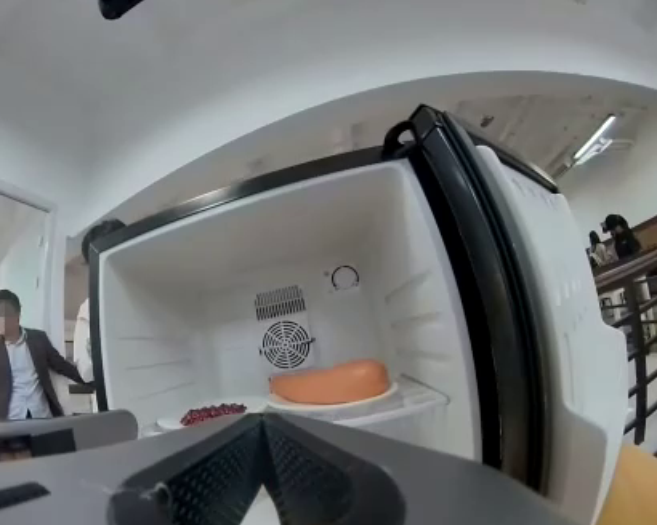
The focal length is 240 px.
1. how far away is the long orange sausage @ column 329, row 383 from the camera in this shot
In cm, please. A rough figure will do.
24 centimetres.
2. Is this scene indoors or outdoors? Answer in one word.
Indoors
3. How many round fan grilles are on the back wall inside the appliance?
There is one round fan grille.
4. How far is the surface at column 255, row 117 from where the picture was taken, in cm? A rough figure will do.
119 centimetres.
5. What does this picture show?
A gripper is in front of an open fridge that holds a thick orange sausage-like item and a plate of small dark red items, with people in the background.
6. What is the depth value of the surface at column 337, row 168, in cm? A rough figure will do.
24 centimetres.
